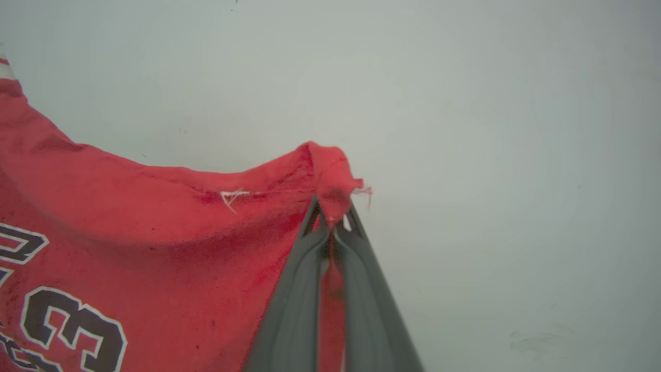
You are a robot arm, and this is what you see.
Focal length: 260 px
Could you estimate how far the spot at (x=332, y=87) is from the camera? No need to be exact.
about 380 mm
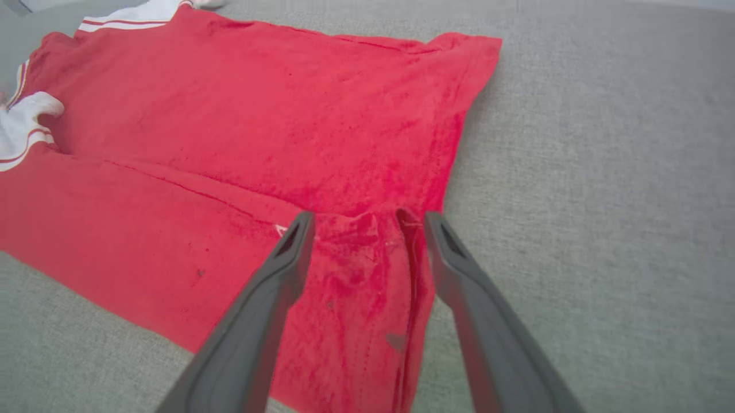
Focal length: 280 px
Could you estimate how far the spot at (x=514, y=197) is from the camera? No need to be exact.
about 149 mm
